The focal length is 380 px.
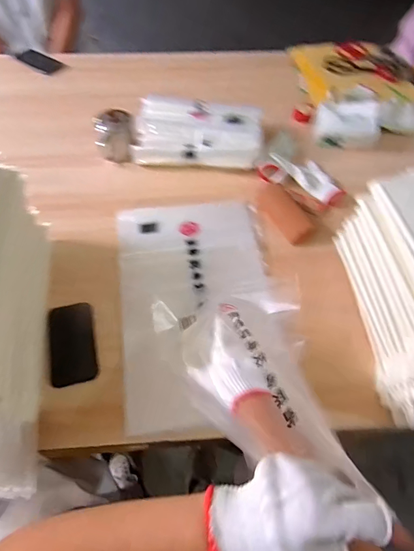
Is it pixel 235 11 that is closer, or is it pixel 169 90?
pixel 169 90

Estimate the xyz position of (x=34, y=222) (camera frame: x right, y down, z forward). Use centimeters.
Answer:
(-32.7, -10.1, 72.2)

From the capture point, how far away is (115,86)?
1.17 m

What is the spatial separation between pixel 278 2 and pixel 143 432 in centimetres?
215.9

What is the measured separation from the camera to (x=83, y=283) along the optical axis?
2.400 ft

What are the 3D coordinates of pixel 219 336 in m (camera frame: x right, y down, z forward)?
(0.020, 0.095, 0.591)

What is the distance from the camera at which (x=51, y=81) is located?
1.20 meters

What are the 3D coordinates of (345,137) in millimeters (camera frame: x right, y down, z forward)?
(347, -344, 952)

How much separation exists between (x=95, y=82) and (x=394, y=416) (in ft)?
3.92

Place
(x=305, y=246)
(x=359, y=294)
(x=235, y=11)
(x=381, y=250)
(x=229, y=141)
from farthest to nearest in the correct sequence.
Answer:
(x=235, y=11)
(x=229, y=141)
(x=305, y=246)
(x=359, y=294)
(x=381, y=250)

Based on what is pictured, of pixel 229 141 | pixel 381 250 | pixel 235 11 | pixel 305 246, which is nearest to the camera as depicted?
pixel 381 250

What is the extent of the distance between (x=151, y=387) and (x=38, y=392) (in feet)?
0.58

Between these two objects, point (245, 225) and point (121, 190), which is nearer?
point (245, 225)

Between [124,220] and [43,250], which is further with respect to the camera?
[124,220]

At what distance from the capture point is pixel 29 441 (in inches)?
22.58

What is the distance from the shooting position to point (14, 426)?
0.50 meters

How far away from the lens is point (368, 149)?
1132mm

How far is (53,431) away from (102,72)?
1.06 meters

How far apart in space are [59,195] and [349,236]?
64.7cm

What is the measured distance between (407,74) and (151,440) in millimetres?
1203

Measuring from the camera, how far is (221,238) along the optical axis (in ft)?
2.64

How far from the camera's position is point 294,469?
322 mm

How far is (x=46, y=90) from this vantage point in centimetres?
120.4
